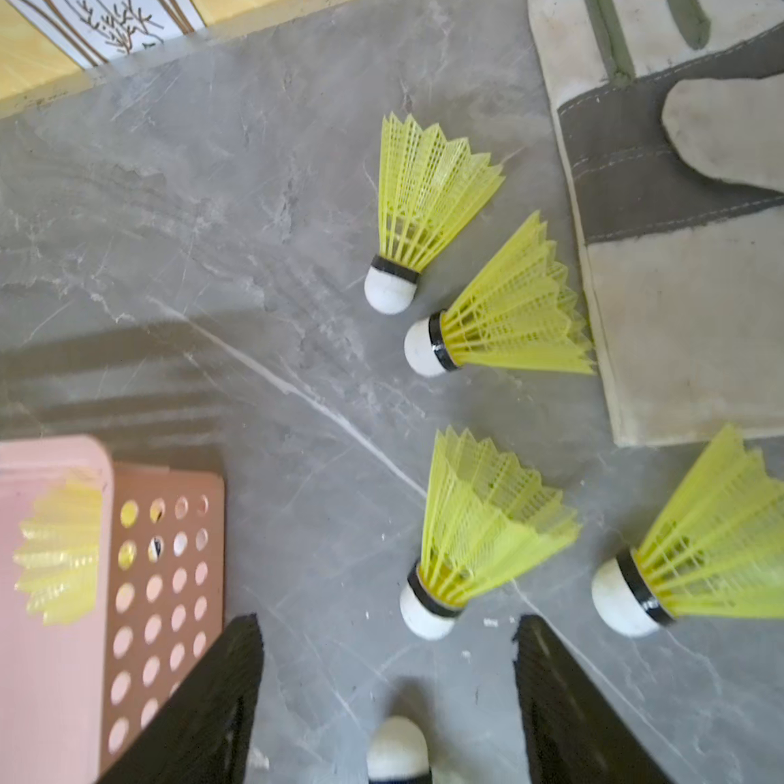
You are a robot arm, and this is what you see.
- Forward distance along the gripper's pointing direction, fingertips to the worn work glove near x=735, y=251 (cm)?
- Close to 14.2 cm.
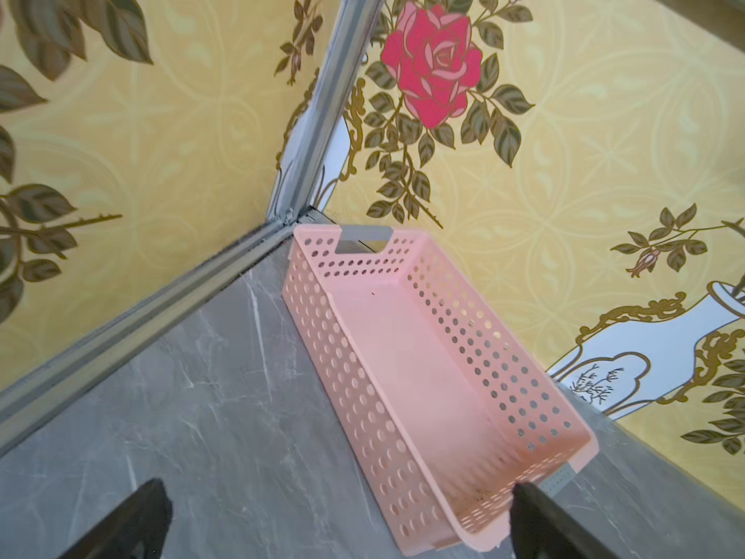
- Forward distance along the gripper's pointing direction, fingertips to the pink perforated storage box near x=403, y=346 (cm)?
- Close to 30.1 cm.
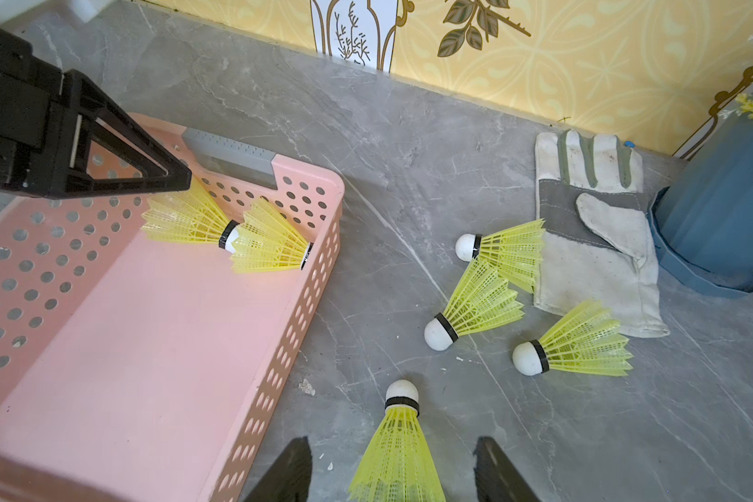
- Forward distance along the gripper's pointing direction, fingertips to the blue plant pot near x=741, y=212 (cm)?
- Close to 20.9 cm.
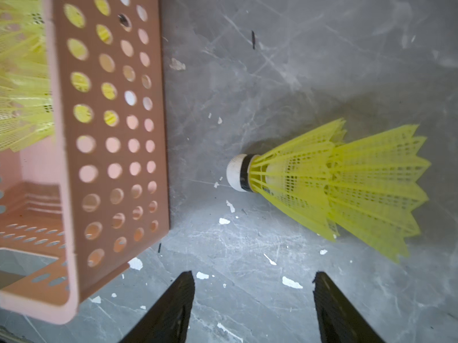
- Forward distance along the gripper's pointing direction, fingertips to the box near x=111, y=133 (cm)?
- Close to 5.2 cm.
